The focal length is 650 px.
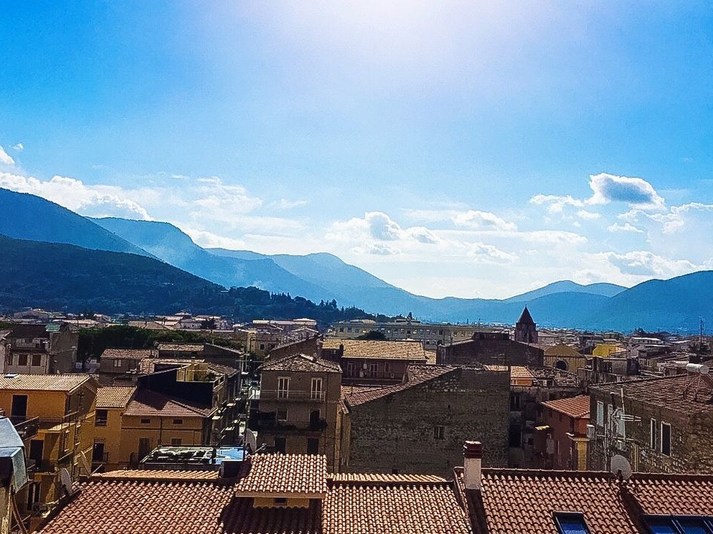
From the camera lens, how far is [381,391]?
111 ft

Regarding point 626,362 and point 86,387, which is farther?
point 626,362

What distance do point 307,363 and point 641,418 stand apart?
23.3 metres

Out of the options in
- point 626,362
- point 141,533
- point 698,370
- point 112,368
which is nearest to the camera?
point 141,533

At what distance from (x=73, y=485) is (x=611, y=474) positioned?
42.3 ft

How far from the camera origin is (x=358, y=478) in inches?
661

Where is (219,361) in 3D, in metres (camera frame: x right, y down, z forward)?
(-14.01, 9.71, 67.59)

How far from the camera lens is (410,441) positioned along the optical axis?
3118 centimetres

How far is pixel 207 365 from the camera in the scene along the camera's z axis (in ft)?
172

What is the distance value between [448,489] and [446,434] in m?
15.6

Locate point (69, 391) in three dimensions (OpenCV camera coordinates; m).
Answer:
(-13.30, 5.81, 30.75)

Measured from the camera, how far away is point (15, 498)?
292 inches

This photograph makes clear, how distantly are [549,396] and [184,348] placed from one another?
44.2 metres

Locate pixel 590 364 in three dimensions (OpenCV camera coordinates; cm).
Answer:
(2551, 1064, 7071)

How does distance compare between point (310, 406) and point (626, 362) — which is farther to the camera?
point (626, 362)

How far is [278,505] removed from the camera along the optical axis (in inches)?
579

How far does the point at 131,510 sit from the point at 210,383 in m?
30.1

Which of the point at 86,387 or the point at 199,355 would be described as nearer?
the point at 86,387

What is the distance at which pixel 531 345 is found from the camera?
7870cm

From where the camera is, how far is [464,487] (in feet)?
50.1

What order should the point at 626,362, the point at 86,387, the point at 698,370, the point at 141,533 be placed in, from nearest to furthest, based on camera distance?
the point at 141,533 < the point at 698,370 < the point at 86,387 < the point at 626,362

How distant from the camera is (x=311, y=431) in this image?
39711 mm

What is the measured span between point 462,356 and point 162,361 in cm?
3123
